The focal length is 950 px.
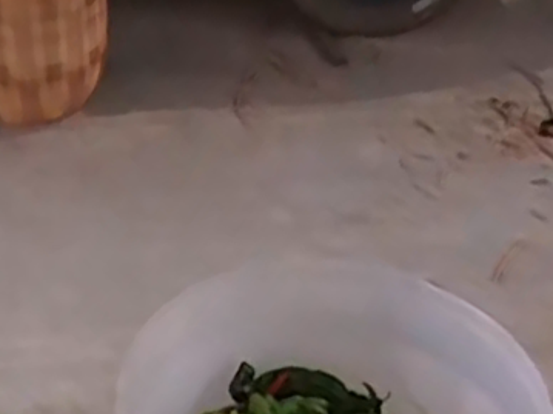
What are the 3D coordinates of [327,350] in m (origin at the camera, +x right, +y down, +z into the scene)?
(0.038, 0.107, 0.712)

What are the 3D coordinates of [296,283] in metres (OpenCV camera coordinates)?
(0.014, 0.055, 0.681)

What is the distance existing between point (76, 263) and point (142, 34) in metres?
0.56

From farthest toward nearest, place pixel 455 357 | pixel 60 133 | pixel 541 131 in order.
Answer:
pixel 541 131
pixel 60 133
pixel 455 357

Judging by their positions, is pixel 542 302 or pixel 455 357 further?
pixel 542 302

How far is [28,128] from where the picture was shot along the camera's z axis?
1780mm

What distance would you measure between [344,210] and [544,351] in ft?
1.37

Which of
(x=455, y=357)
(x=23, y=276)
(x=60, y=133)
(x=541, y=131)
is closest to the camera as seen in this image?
(x=455, y=357)

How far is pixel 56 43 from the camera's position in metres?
1.65

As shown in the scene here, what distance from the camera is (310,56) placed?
207.1 centimetres

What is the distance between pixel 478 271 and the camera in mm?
1586

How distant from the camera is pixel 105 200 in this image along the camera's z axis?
1495mm

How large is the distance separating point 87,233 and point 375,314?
0.87 metres

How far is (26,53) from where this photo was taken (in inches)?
64.59

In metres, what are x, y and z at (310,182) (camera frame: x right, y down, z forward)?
(0.059, -0.043, 1.682)

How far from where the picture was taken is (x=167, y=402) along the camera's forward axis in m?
0.63

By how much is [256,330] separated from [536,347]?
783 mm

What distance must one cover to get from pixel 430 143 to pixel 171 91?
514 mm

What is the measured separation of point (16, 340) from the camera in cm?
126.8

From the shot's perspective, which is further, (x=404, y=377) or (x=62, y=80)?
(x=62, y=80)

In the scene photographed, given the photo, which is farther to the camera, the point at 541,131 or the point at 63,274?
the point at 541,131

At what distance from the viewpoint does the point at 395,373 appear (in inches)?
27.51

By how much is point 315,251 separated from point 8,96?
624 mm
